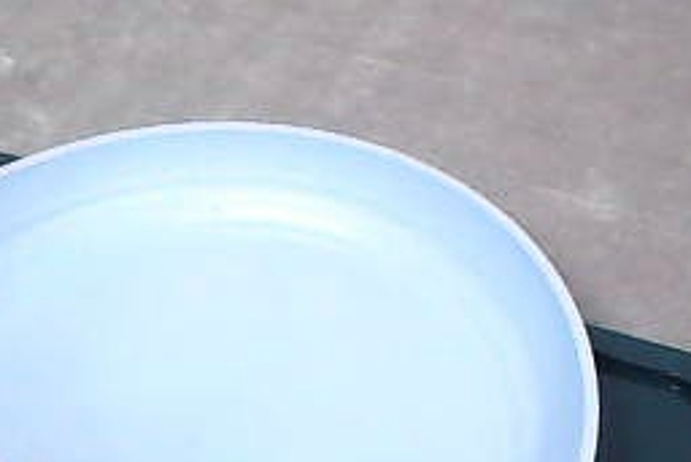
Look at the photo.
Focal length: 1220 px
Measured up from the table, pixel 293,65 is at 0 mm.
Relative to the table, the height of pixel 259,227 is 15 mm.
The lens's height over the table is 254 mm.
